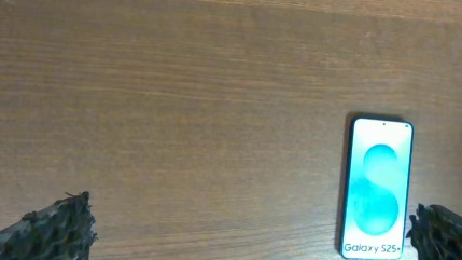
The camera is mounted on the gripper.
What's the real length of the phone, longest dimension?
15.8 cm
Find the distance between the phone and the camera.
39.6 cm
